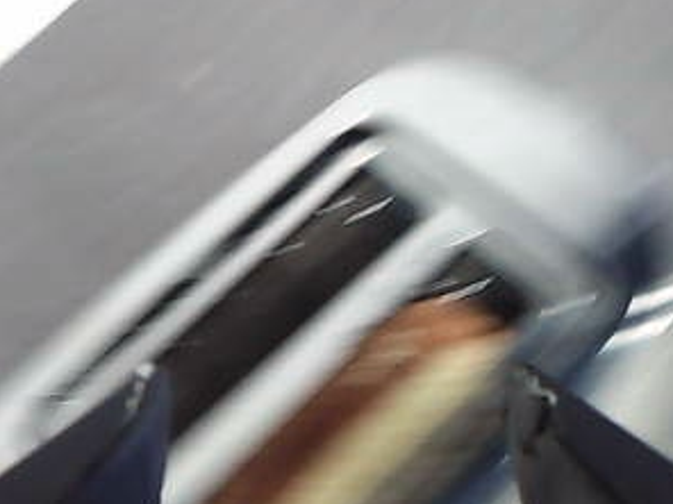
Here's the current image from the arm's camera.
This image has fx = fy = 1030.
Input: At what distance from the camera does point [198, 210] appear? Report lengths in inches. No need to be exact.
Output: 24 inches
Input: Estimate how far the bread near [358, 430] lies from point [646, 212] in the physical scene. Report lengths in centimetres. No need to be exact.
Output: 13 centimetres
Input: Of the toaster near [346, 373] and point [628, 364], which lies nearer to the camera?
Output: the toaster near [346, 373]
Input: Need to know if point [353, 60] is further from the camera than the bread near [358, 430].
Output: yes
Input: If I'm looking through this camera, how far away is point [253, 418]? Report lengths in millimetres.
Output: 338 millimetres
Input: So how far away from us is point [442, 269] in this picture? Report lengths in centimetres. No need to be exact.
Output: 35 centimetres
